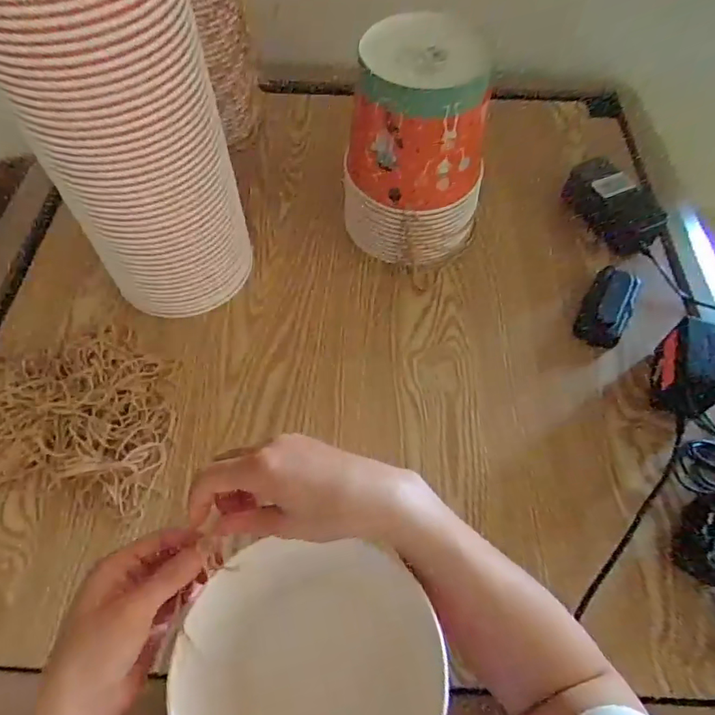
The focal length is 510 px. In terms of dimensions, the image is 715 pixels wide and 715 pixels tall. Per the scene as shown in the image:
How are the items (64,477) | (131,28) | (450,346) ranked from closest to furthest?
(131,28) < (64,477) < (450,346)

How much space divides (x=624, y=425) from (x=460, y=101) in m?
0.353

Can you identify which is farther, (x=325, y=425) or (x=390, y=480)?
(x=325, y=425)

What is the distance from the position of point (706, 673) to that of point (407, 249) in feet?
1.594

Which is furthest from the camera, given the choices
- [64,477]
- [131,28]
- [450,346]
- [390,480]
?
[450,346]

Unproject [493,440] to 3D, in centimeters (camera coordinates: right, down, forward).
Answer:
(13.8, 8.4, 51.3)

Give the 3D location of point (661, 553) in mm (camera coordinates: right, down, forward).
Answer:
(272, 175, 452)

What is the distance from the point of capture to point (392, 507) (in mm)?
307

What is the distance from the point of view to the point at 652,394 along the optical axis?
1.708 feet

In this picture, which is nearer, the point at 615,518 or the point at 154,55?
the point at 154,55

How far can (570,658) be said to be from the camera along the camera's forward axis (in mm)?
343

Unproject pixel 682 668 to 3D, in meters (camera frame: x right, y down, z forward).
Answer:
(0.267, 0.255, 0.415)

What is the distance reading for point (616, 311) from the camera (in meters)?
0.571

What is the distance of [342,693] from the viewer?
1.338 feet

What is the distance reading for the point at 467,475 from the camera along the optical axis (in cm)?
49.5

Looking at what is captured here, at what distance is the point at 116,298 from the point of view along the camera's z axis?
595 millimetres

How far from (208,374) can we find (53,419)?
14.9 centimetres

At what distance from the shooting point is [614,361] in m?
0.566

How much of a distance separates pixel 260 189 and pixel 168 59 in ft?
0.877

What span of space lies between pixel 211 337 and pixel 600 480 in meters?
0.431

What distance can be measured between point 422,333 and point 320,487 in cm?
30.7

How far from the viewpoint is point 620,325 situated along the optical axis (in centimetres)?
57.1
